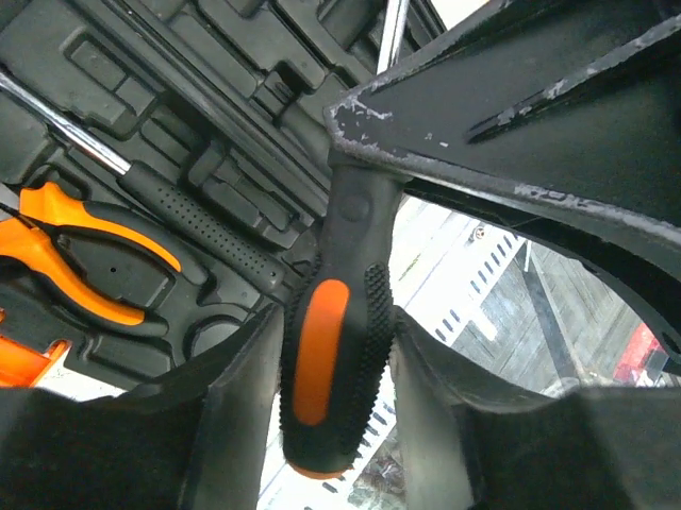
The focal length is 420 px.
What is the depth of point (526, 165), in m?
0.090
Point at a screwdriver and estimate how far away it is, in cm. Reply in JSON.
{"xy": [166, 201], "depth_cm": 21.8}
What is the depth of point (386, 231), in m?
0.111
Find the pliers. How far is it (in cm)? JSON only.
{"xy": [29, 211], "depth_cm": 18.7}
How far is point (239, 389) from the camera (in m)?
0.086
